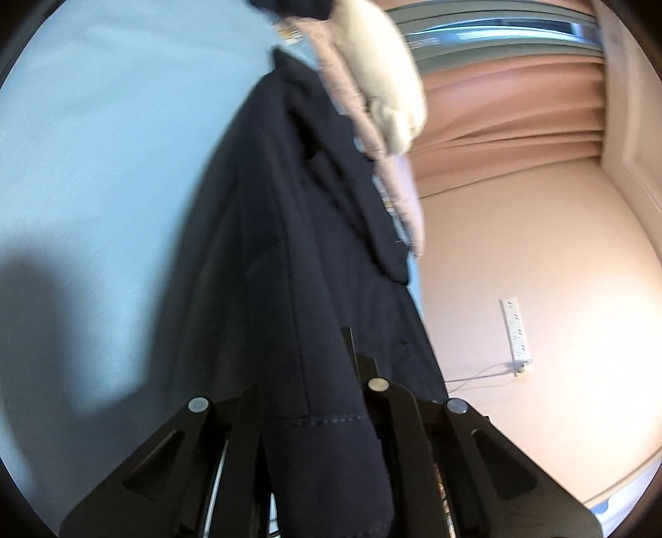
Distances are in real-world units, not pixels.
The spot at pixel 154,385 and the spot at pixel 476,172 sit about 189 centimetres from each other.
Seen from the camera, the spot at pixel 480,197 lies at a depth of 148 centimetres.
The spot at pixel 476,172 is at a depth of 146 centimetres.
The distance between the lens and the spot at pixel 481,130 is 120 centimetres.
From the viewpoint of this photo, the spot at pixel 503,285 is 120 centimetres away.
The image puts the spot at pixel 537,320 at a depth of 101 centimetres.
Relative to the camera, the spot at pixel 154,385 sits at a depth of 10 centimetres.
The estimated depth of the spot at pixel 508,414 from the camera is 88 centimetres.
